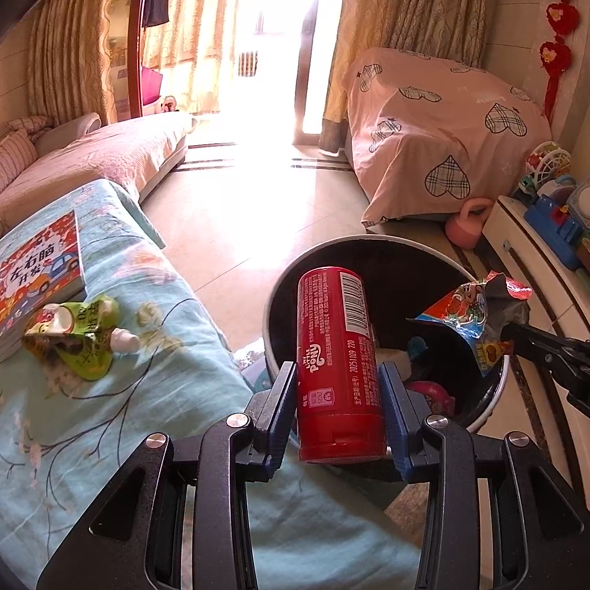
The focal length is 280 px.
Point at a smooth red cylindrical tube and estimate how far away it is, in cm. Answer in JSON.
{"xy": [340, 420], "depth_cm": 9.1}
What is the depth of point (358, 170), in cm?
114.2
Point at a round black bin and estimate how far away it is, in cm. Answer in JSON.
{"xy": [403, 275], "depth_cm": 29.0}
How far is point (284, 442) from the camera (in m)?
0.083
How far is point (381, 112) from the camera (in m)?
1.058
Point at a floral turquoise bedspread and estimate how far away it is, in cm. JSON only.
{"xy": [176, 381], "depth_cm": 17.1}
